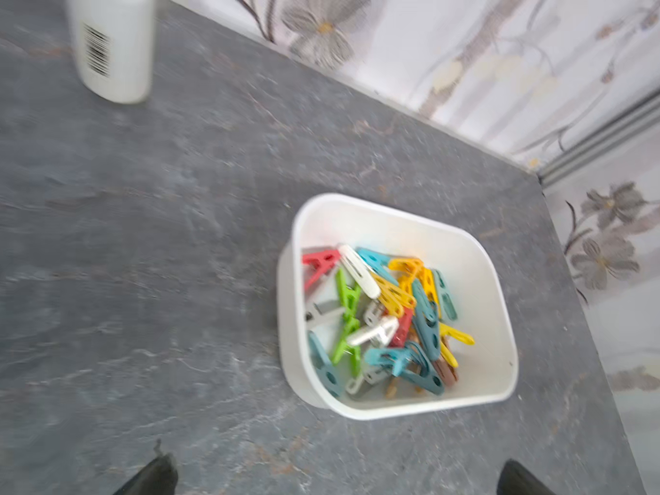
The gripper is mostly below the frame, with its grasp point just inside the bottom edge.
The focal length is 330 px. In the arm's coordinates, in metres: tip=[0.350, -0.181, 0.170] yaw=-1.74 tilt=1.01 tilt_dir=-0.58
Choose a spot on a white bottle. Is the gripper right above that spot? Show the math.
White bottle: at (112, 27)
Spot straight below the gripper: (205, 456)
Error right in the picture ~ -0.109 m
Error up in the picture ~ 0.241 m
Picture right, in the arm's axes = (cos(yaw), sin(yaw)) = (cos(-1.74), sin(-1.74)) = (-0.168, -0.986)
Picture up, in the arm's axes = (-sin(yaw), cos(yaw)) = (0.986, -0.168)
Move = error right * picture right + error up * picture up = -0.109 * (-0.168, -0.986) + 0.241 * (0.986, -0.168) = (0.256, 0.067) m
New position = tip + move = (0.350, -0.181) + (0.256, 0.067) = (0.606, -0.114) m
Distance to move = sqrt(0.256**2 + 0.067**2) = 0.265 m
Lined up (within 0.02 m)? 0.265 >= 0.02, so no
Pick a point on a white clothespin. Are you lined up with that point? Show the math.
White clothespin: at (358, 270)
Spot straight below the gripper: (205, 456)
Error right in the picture ~ 0.113 m
Error up in the picture ~ 0.148 m
Picture right, in the arm's axes = (cos(yaw), sin(yaw)) = (cos(-1.74), sin(-1.74)) = (-0.168, -0.986)
Picture up, in the arm's axes = (-sin(yaw), cos(yaw)) = (0.986, -0.168)
Move = error right * picture right + error up * picture up = 0.113 * (-0.168, -0.986) + 0.148 * (0.986, -0.168) = (0.127, -0.136) m
New position = tip + move = (0.350, -0.181) + (0.127, -0.136) = (0.477, -0.317) m
Distance to move = sqrt(0.127**2 + (-0.136)**2) = 0.186 m
Lined up (within 0.02 m)? 0.186 >= 0.02, so no
